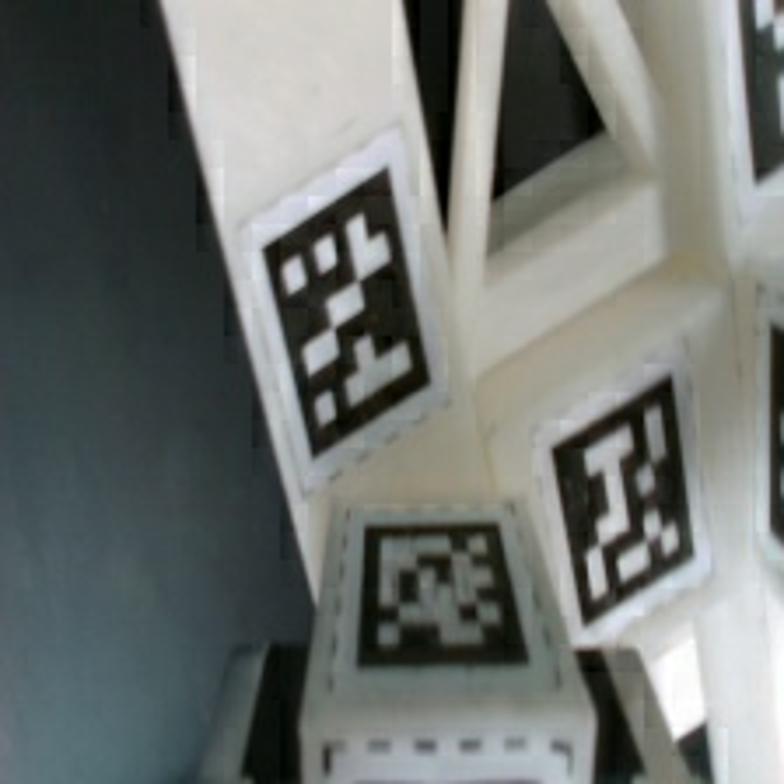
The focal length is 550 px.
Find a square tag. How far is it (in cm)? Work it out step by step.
Location: (337, 271)
Opposite edges: (262, 328), (430, 295)
Apparent span = sqrt((430 - 262)^2 + (328 - 295)^2) = 171 px
Actual span: about 2.6 cm
Depth = focal length * actual span / apparent span = 550 * 2.6 / 171 = 8.4 cm
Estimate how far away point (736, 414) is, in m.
0.09
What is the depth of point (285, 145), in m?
0.08
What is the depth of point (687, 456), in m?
0.09
